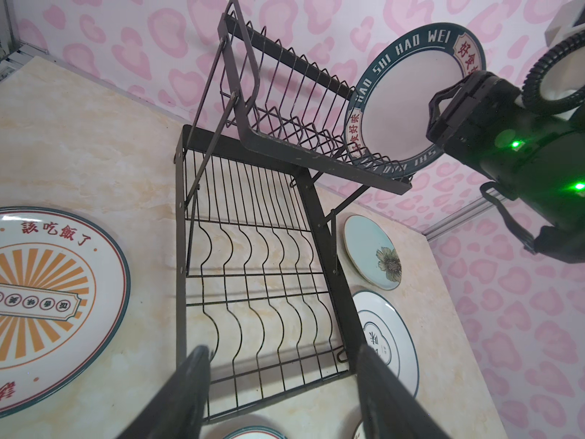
Suppose the image is cut down the middle and the two halves trade places. Would the part of the orange sunburst plate at [15, 297] then sit in the left-hand half?
=> No
Would shoving the orange sunburst plate at [15, 297] rightward bring it closer to the middle of the picture?
=> Yes
